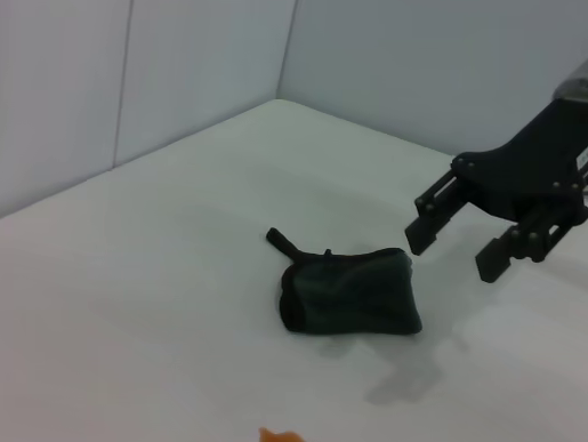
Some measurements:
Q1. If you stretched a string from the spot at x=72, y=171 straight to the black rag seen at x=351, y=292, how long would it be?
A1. 0.274 meters.

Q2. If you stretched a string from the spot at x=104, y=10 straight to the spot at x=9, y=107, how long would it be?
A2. 0.118 meters.

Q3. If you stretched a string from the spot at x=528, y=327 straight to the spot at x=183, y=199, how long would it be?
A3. 0.327 meters.

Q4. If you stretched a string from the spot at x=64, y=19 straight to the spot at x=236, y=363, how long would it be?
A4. 0.295 meters.

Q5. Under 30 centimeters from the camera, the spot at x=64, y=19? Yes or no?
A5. No.

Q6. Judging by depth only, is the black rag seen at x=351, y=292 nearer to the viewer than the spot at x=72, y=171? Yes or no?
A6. Yes.

